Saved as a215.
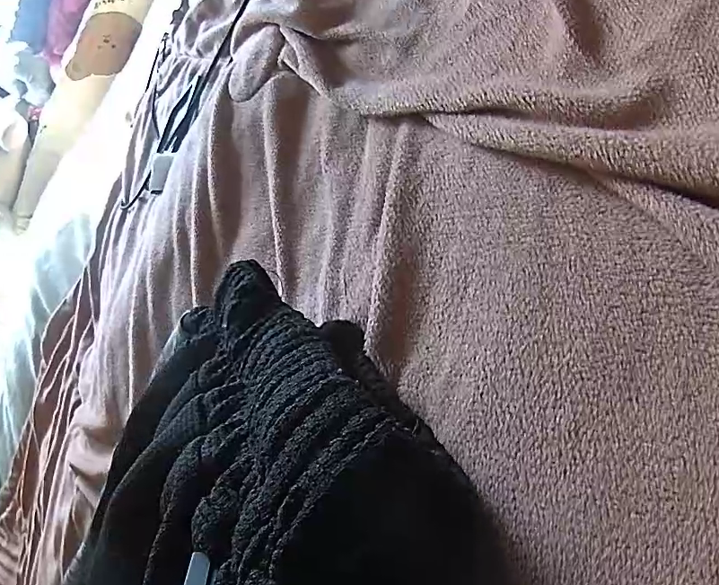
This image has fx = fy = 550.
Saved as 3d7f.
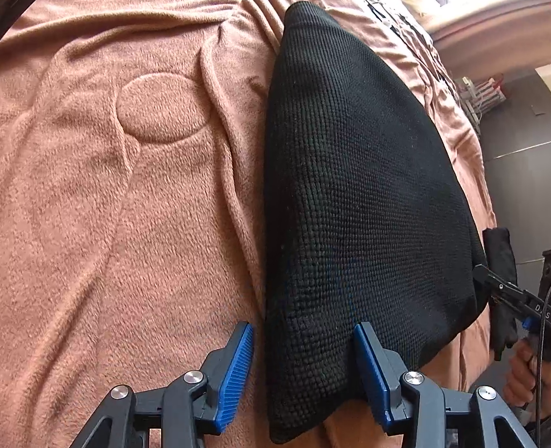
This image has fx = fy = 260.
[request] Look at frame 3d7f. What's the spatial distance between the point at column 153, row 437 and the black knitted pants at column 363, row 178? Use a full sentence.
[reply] The black knitted pants at column 363, row 178 lie at a distance from the point at column 153, row 437 of about 16.0 centimeters.
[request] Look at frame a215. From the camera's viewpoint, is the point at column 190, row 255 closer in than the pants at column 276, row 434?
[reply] no
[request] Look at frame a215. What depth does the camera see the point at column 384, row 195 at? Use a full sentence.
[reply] From the look of it, the point at column 384, row 195 is 20.5 centimeters from the camera.
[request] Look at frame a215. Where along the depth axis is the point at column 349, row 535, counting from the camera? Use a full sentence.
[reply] Seen from the camera, the point at column 349, row 535 lies at a depth of 9.5 centimeters.
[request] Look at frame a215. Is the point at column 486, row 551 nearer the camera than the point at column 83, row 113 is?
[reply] yes
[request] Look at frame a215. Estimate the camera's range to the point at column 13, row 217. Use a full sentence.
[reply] From the look of it, the point at column 13, row 217 is 119.9 centimeters from the camera.
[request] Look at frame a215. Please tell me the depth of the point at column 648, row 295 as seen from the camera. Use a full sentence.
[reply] In camera coordinates, the point at column 648, row 295 has a depth of 10.8 centimeters.
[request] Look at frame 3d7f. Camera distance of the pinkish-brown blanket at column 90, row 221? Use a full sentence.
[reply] The z-distance from the camera to the pinkish-brown blanket at column 90, row 221 is 8.6 centimeters.
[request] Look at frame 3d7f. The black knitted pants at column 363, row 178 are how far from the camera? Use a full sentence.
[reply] From the look of it, the black knitted pants at column 363, row 178 are 13.2 centimeters from the camera.
